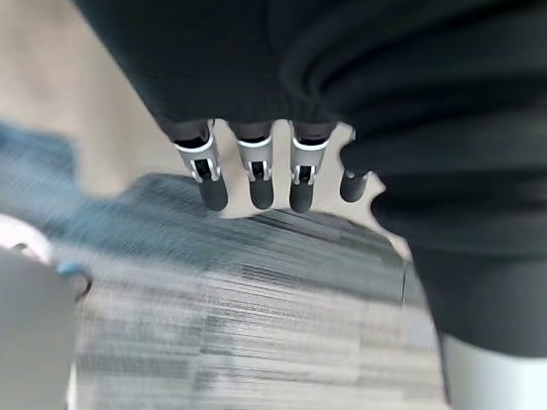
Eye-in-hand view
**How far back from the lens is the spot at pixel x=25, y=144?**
51.9 centimeters from the camera.

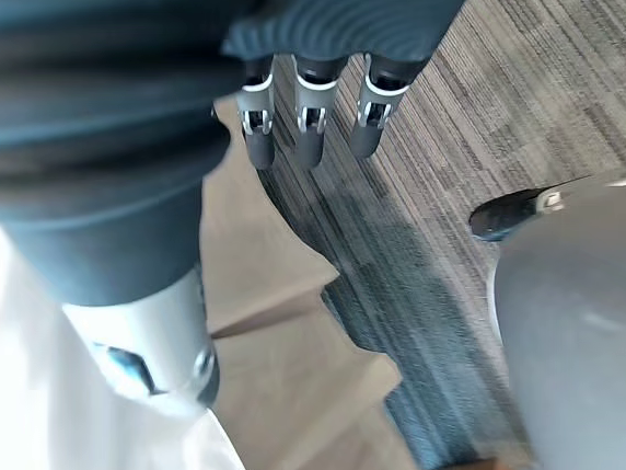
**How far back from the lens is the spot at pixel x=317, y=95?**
14.5 centimeters from the camera.

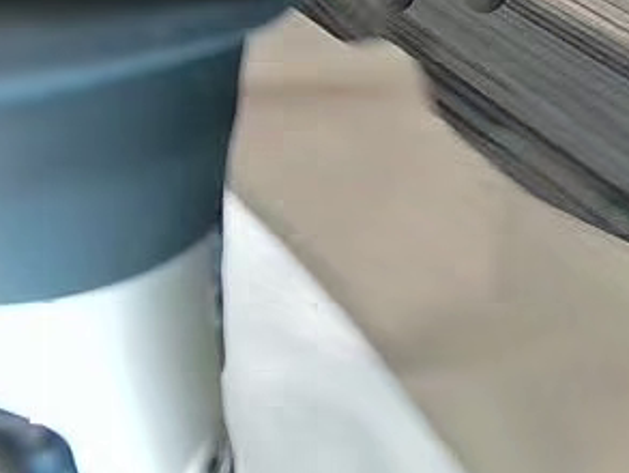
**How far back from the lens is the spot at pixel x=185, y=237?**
7.0 centimeters from the camera.

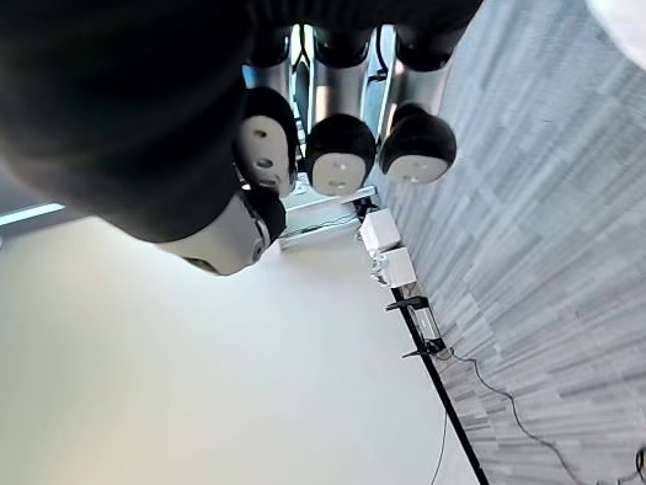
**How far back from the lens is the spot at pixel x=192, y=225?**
7.1 centimeters from the camera.

